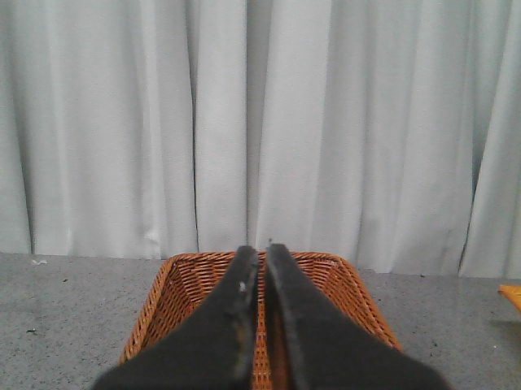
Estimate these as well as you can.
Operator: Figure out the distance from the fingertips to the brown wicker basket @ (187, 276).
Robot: The fingertips are 43.2 cm from the brown wicker basket.
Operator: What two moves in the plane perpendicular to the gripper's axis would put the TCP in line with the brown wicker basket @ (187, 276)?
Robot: The sideways and vertical offset from the gripper's axis to the brown wicker basket @ (187, 276) is 9.1 cm to the left and 23.3 cm down.
